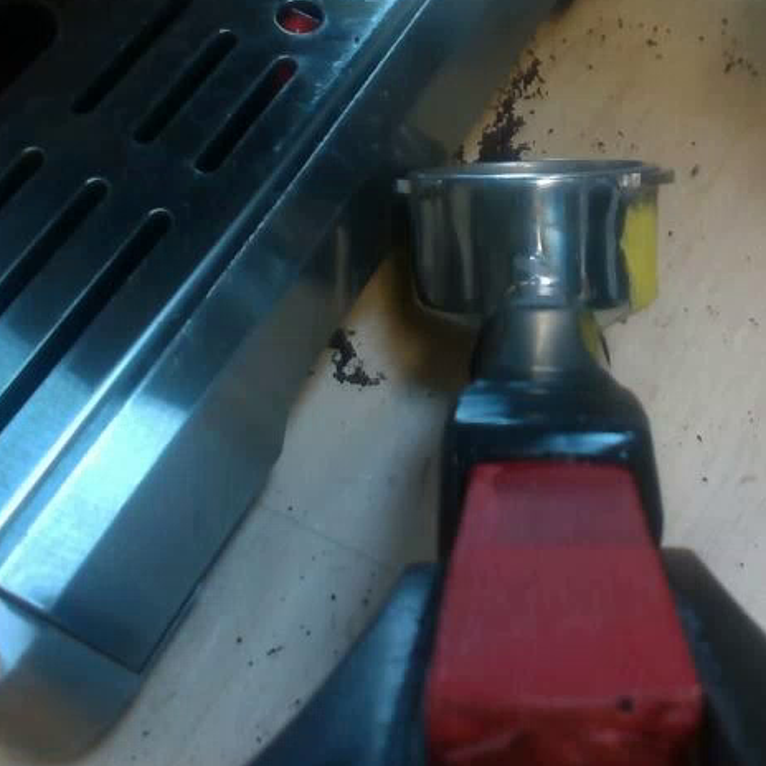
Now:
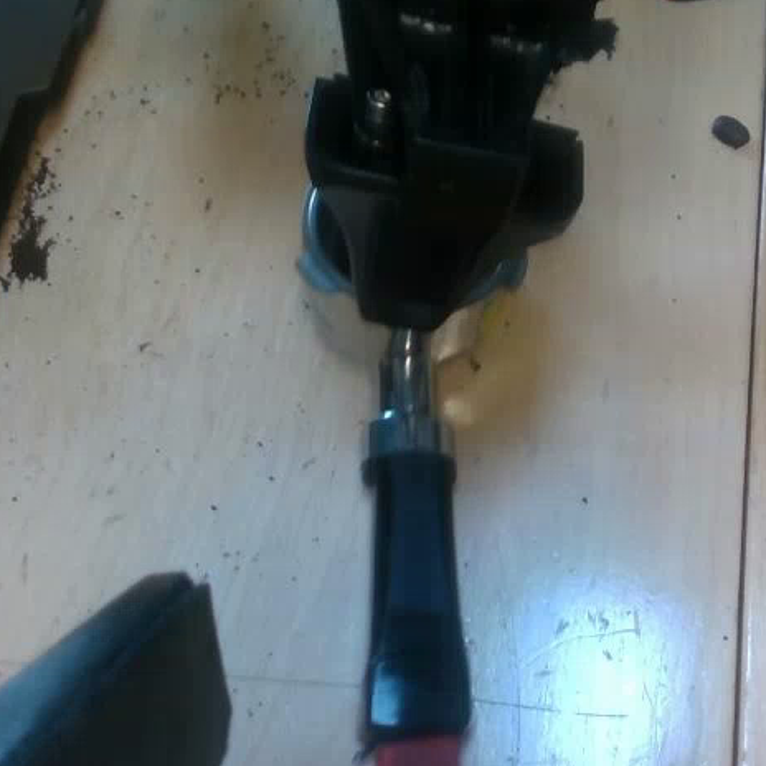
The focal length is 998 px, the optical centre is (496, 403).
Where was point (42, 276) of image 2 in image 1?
hidden
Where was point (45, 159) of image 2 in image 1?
[537, 61]
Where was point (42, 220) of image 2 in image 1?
[520, 121]
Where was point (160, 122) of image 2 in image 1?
[663, 70]
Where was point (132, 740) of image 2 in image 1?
on the gripper
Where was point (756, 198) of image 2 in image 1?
out of view
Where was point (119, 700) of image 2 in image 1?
on the gripper
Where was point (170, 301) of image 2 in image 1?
hidden
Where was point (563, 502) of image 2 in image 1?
out of view
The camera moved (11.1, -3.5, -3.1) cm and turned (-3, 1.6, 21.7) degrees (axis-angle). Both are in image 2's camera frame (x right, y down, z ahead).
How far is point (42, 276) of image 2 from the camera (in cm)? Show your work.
Match in image 1: hidden, so can't triangulate
Estimated depth ≈ 31.7 cm
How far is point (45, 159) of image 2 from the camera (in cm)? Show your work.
Match in image 1: (537, 61)
Lens distortion: small
With the camera's turn undone = (537, 61) rotated by (3, -1.6, -21.7) degrees = (368, 17)
Parallax in x = 368 - 45 = 323 px
Pixels from centre = 368 - 496 = -128 px
Depth = (focal length × move right - pixels from centre × move ahead) / parallax = (998 × 11.1 - (-128) × (-3.1)) / 323 = (11077.8 - 396.8) / 323 = 10681 / 323 = 33.1 cm
